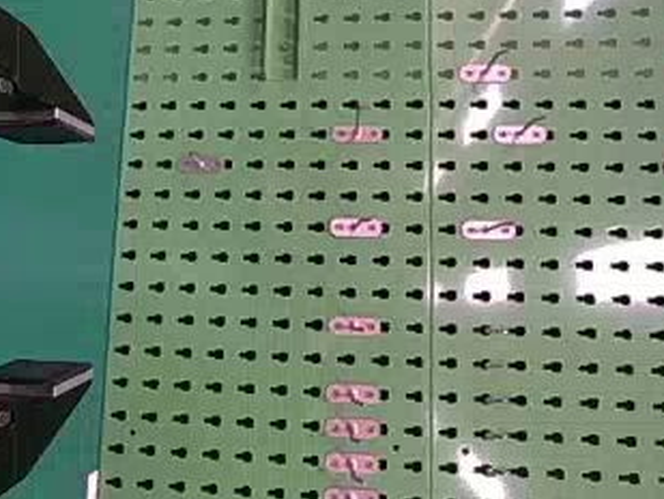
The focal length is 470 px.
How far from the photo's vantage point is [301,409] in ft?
2.155

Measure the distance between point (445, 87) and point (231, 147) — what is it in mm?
341

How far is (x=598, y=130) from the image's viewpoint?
722 millimetres

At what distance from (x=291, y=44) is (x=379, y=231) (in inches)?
12.90

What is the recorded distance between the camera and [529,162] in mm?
713

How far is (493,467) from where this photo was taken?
26.64 inches

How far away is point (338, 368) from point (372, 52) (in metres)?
0.482

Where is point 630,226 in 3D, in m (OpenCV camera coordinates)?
(0.429, -0.033, 0.705)

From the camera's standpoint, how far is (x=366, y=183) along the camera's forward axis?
704 mm

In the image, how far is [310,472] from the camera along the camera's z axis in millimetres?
648

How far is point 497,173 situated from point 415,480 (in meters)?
0.457

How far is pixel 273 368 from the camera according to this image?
0.662 metres

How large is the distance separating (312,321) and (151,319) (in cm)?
24.2

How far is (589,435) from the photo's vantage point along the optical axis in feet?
2.214

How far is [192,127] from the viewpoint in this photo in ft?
2.334

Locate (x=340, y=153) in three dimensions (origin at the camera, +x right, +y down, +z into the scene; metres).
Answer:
(0.012, -0.145, 0.709)

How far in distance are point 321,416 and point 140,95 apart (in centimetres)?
56.6

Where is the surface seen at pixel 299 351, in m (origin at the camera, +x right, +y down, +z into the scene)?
(-0.048, 0.147, 0.667)

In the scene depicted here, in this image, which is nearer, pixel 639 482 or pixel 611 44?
pixel 639 482
